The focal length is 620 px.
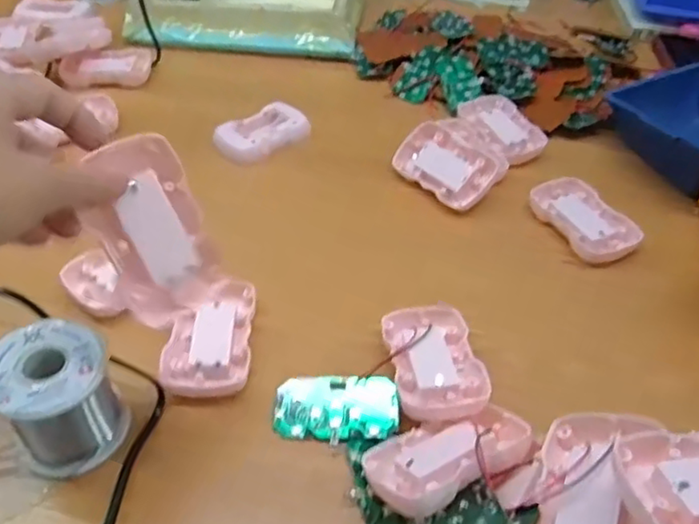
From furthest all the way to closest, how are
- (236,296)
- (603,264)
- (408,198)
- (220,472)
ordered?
(408,198), (603,264), (236,296), (220,472)

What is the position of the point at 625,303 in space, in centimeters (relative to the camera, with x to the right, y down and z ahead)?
(20.3, 3.0, 45.8)

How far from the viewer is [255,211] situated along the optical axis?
51.5 cm

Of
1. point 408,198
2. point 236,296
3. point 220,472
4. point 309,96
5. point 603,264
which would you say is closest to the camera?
point 220,472

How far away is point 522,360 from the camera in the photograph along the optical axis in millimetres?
411

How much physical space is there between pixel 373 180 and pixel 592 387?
25.1 cm

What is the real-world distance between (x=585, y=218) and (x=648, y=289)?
7.5 centimetres

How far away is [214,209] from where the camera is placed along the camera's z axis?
504 millimetres

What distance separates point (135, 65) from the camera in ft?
2.137

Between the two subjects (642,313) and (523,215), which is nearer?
(642,313)

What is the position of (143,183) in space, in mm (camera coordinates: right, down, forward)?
(-99, -38, 299)

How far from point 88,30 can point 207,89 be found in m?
0.139

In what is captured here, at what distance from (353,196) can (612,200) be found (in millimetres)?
222

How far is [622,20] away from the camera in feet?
2.615

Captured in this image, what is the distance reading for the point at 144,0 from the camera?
689mm

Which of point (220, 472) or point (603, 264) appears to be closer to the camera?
point (220, 472)

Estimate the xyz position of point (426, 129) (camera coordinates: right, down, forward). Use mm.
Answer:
(68, -118, 553)

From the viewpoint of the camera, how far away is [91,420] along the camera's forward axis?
13.60 inches

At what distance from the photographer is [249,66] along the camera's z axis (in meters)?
0.682

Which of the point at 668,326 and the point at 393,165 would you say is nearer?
the point at 668,326

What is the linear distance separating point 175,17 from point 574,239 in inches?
19.68

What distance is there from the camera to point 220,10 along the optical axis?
69.7 centimetres

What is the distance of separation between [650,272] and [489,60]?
0.952ft
